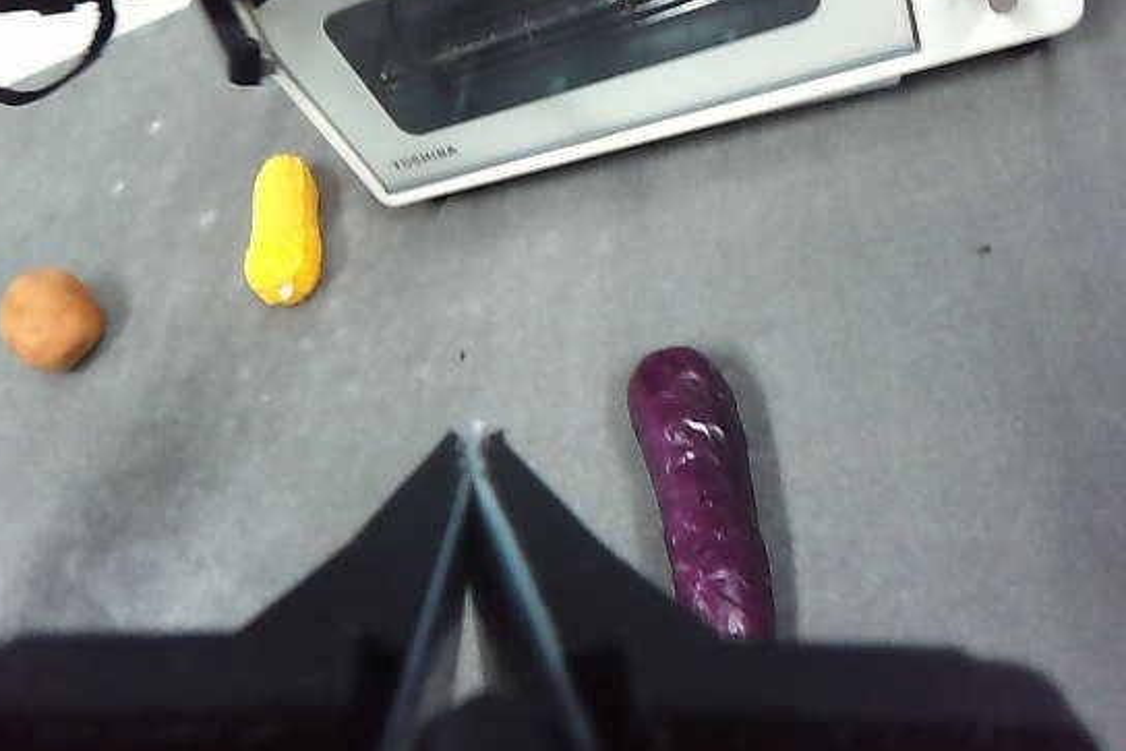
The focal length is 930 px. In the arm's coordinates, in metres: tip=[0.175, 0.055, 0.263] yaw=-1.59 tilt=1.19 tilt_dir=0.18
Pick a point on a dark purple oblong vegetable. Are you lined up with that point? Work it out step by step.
Dark purple oblong vegetable: pixel (702, 487)
Going straight down, the gripper lands: below the image
Gap right in the image ≈ -0.008 m
Gap up in the image ≈ 0.118 m
Image right, in the arm's axes = (cos(yaw), sin(yaw)) = (cos(-1.59), sin(-1.59)) = (-0.019, -1.000)
Image up, in the arm's axes = (-sin(yaw), cos(yaw)) = (1.000, -0.019)
Move = gap right · image right + gap up · image up = -0.008 · (-0.019, -1.000) + 0.118 · (1.000, -0.019) = (0.118, 0.006) m
Goal = tip + move = (0.175, 0.055) + (0.118, 0.006) = (0.293, 0.061) m
Distance to move = √(0.118² + 0.006²) = 0.118 m
Lined up (within 0.02 m)? 0.118 ≥ 0.02, so no
